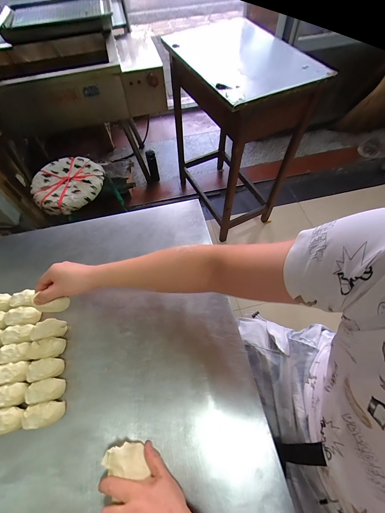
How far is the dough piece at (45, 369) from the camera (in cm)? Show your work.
Edge pixels: (26, 373), (64, 364)
Physical span ~ 8.7 cm
Span in the image = sqrt((64 - 26)**2 + (373 - 364)**2) = 39 px
Focal length ~ 230 px
Distance = focal length * physical span / span in the image = 230 * 8.7 / 39 = 51.3 cm
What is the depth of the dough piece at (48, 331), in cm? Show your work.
Edge pixels: (29, 333), (67, 328)
Physical span ~ 9.0 cm
Span in the image = sqrt((67 - 29)**2 + (333 - 328)**2) = 38 px
Distance = focal length * physical span / span in the image = 230 * 9.0 / 38 = 54.5 cm
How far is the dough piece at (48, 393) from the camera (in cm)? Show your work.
Edge pixels: (24, 395), (66, 386)
Physical span ~ 8.9 cm
Span in the image = sqrt((66 - 24)**2 + (395 - 386)**2) = 43 px
Distance = focal length * physical span / span in the image = 230 * 8.9 / 43 = 47.6 cm
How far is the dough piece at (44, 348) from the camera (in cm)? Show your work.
Edge pixels: (27, 351), (66, 345)
Physical span ~ 8.9 cm
Span in the image = sqrt((66 - 27)**2 + (351 - 345)**2) = 39 px
Distance = focal length * physical span / span in the image = 230 * 8.9 / 39 = 52.5 cm
